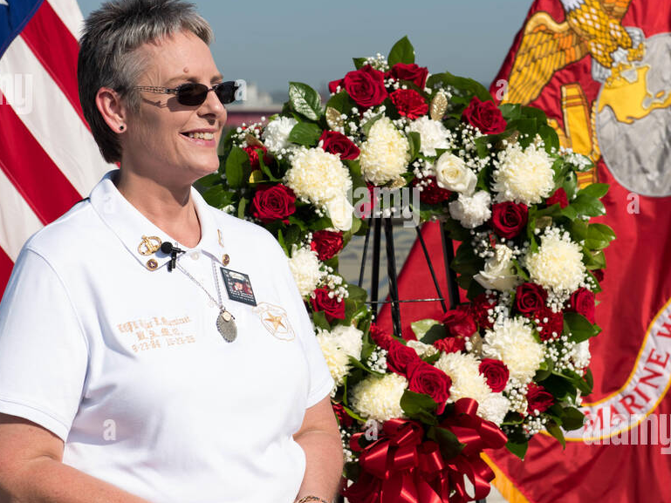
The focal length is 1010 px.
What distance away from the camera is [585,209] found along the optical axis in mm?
3599

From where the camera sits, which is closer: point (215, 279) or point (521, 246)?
point (215, 279)

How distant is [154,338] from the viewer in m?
2.05

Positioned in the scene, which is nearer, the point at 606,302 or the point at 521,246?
the point at 521,246

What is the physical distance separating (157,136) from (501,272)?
65.4 inches

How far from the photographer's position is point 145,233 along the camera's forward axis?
2.19m

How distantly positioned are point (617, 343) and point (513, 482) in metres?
0.84

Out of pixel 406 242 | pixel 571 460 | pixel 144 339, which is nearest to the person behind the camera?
pixel 144 339

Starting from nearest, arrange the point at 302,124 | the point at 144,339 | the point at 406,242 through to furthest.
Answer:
the point at 144,339 < the point at 302,124 < the point at 406,242

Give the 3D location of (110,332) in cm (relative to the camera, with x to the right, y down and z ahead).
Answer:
(-45, 16, 203)

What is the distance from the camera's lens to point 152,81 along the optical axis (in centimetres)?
221

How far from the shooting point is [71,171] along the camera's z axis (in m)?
3.81

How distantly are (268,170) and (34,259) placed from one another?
1.45 metres

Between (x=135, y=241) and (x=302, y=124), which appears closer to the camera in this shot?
(x=135, y=241)

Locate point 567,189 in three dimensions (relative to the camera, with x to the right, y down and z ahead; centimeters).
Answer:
(84, -23, 363)

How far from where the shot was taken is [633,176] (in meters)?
4.83

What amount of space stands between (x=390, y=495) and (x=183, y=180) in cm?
145

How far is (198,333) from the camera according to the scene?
2.10 m

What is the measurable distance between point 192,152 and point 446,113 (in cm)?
162

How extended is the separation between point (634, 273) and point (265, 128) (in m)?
2.20

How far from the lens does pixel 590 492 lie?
4.73 meters

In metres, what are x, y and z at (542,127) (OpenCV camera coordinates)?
(0.75, -0.45, 3.63)

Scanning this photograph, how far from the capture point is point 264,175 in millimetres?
3435
